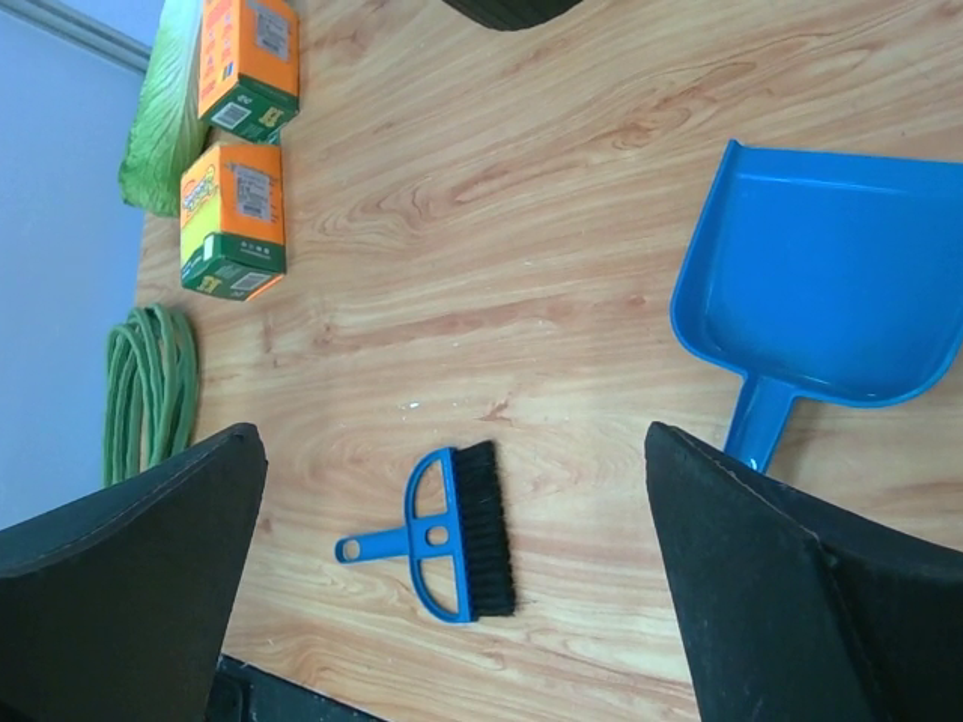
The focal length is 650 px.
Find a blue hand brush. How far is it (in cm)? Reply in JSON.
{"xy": [473, 519], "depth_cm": 39.9}
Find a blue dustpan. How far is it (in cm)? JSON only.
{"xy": [849, 247], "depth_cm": 28.4}
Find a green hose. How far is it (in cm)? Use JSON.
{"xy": [154, 382], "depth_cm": 66.0}
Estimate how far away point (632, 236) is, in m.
0.362
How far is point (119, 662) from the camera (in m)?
0.085
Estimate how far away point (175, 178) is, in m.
0.706
